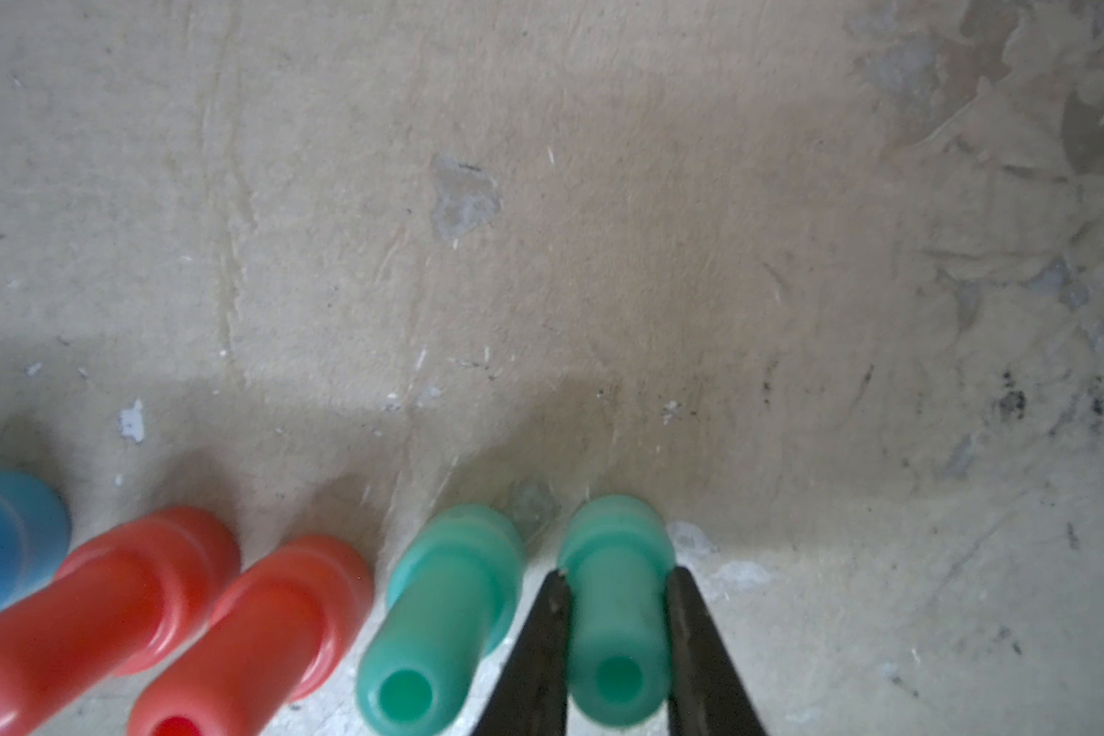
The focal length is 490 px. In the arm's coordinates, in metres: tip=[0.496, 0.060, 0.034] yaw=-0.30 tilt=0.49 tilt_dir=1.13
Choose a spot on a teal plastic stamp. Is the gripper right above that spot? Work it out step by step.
Teal plastic stamp: at (617, 669)
Spot straight below the gripper: (616, 596)
Gap right in the image ≈ -0.002 m
Gap up in the image ≈ -0.001 m
Image right, in the arm's axes = (cos(yaw), sin(yaw)) = (cos(-0.30), sin(-0.30)) = (0.955, -0.296)
Image up, in the arm's axes = (-sin(yaw), cos(yaw)) = (0.296, 0.955)
Move = gap right × image right + gap up × image up = -0.002 × (0.955, -0.296) + (-0.001) × (0.296, 0.955) = (-0.002, 0.000) m
Goal = tip + move = (0.496, 0.060) + (-0.002, 0.000) = (0.494, 0.060) m
Distance to move = √((-0.002)² + 0.000²) = 0.002 m
Lined up (within 0.02 m)? 0.002 < 0.02, so yes
